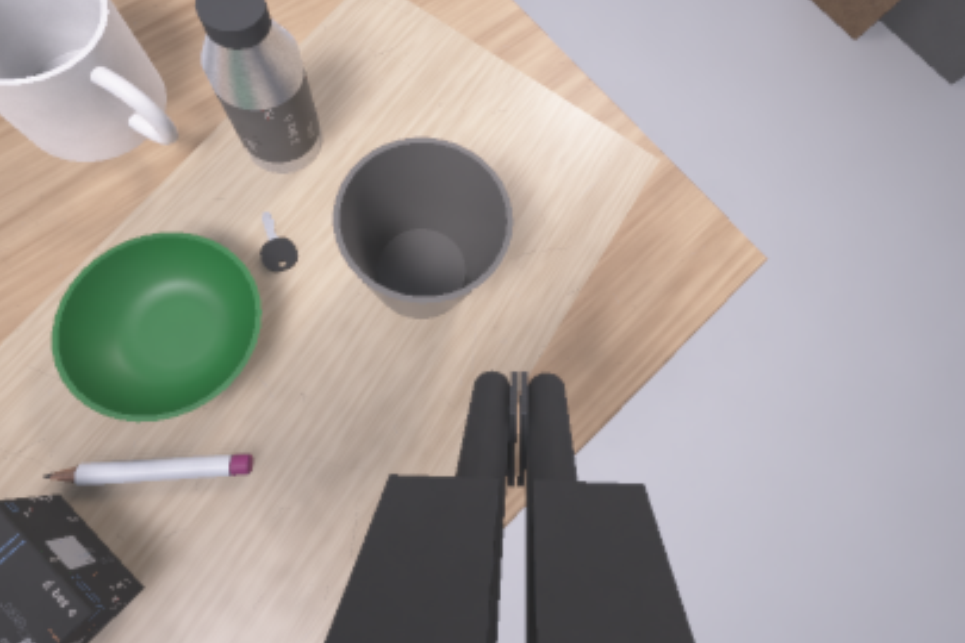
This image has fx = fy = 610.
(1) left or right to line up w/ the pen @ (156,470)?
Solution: Left.
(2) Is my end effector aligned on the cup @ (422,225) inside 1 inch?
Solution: no
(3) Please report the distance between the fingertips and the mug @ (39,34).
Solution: approx 15.0 inches
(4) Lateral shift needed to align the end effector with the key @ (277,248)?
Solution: For the key @ (277,248): 5.8 inches left.
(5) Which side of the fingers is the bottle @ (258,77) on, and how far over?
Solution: Just about 5.1 inches left.
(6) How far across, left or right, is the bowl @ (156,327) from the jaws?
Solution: Should be 8.0 inches left.
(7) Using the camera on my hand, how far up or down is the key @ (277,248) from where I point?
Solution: Around 0.2 inches up, I think.
